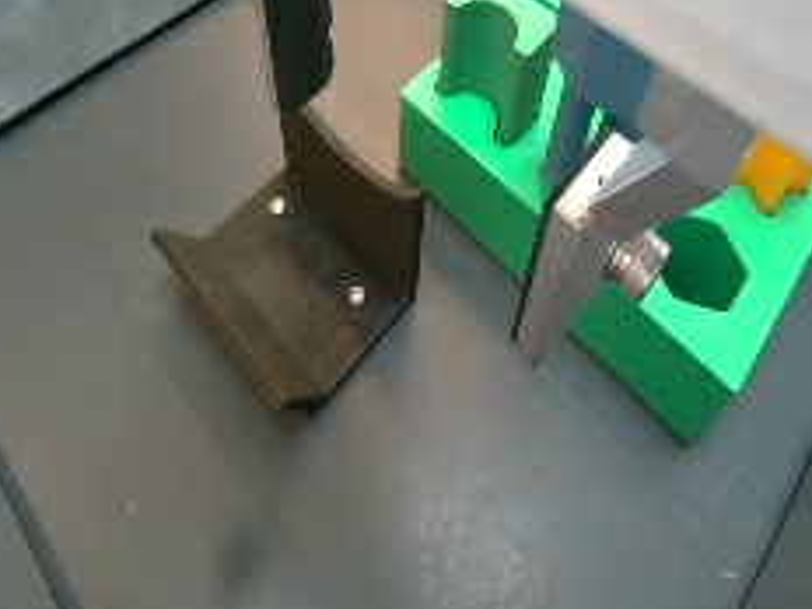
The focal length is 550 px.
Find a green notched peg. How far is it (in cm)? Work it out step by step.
Location: (495, 43)
Edge pixels: (441, 48), (548, 66)
Size in the image = √((548 − 441)² + (66 − 48)²) = 109 px
Actual size ≈ 6.4 cm
Depth = focal length × actual size ÷ size in the image = 550 × 6.4 ÷ 109 = 32.3 cm
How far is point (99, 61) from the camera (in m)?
0.432
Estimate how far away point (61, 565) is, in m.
0.275
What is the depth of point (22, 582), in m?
0.255
